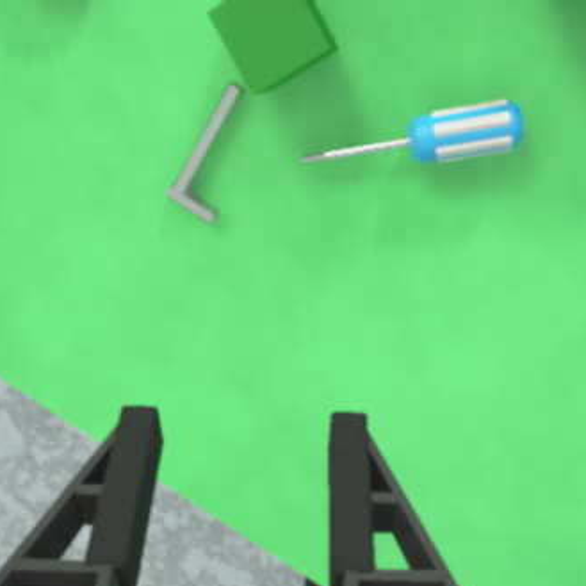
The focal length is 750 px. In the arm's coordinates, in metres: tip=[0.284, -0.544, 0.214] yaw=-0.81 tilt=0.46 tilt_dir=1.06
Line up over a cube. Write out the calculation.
Cube: pixel (273, 40)
Where the gripper would land: (344, 222)
Gap right in the picture ≈ -0.027 m
Gap up in the picture ≈ 0.075 m
Picture right, in the arm's axes = (cos(yaw), sin(yaw)) = (cos(-0.81), sin(-0.81)) = (0.689, -0.724)
Picture up, in the arm's axes = (-sin(yaw), cos(yaw)) = (0.724, 0.689)
Move = gap right × picture right + gap up × picture up = -0.027 × (0.689, -0.724) + 0.075 × (0.724, 0.689) = (0.036, 0.071) m
Target = tip + move = (0.284, -0.544) + (0.036, 0.071) = (0.320, -0.473) m
Distance to move = √(0.036² + 0.071²) = 0.080 m
Lined up before the move (within 0.02 m)? 0.080 ≥ 0.02, so no
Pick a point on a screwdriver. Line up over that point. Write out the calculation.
Screwdriver: pixel (449, 134)
Where the gripper would land: (344, 222)
Gap right in the picture ≈ 0.042 m
Gap up in the picture ≈ 0.043 m
Picture right, in the arm's axes = (cos(yaw), sin(yaw)) = (cos(-0.81), sin(-0.81)) = (0.689, -0.724)
Picture up, in the arm's axes = (-sin(yaw), cos(yaw)) = (0.724, 0.689)
Move = gap right × picture right + gap up × picture up = 0.042 × (0.689, -0.724) + 0.043 × (0.724, 0.689) = (0.060, -0.001) m
Target = tip + move = (0.284, -0.544) + (0.060, -0.001) = (0.344, -0.545) m
Distance to move = √(0.060² + (-0.001)²) = 0.060 m
Lined up before the move (within 0.02 m)? 0.060 ≥ 0.02, so no
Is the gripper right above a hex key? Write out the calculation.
Hex key: pixel (203, 155)
Where the gripper would land: (344, 222)
Gap right in the picture ≈ -0.062 m
Gap up in the picture ≈ 0.027 m
Picture right, in the arm's axes = (cos(yaw), sin(yaw)) = (cos(-0.81), sin(-0.81)) = (0.689, -0.724)
Picture up, in the arm's axes = (-sin(yaw), cos(yaw)) = (0.724, 0.689)
Move = gap right × picture right + gap up × picture up = -0.062 × (0.689, -0.724) + 0.027 × (0.724, 0.689) = (-0.023, 0.063) m
Target = tip + move = (0.284, -0.544) + (-0.023, 0.063) = (0.261, -0.481) m
Distance to move = √((-0.023)² + 0.063²) = 0.067 m
Lined up (within 0.02 m)? 0.067 ≥ 0.02, so no
